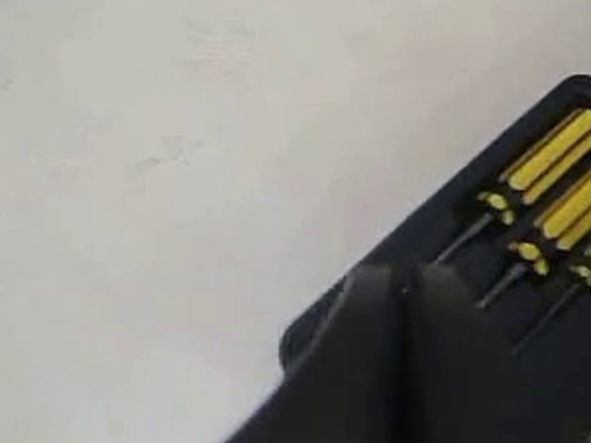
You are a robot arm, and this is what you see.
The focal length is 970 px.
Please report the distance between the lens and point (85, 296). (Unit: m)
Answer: 0.48m
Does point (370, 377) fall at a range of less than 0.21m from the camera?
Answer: Yes
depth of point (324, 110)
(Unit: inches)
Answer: 20in
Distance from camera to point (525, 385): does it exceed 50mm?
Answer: Yes
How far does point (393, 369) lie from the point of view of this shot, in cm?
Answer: 9cm
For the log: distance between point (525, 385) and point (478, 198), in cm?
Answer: 39cm
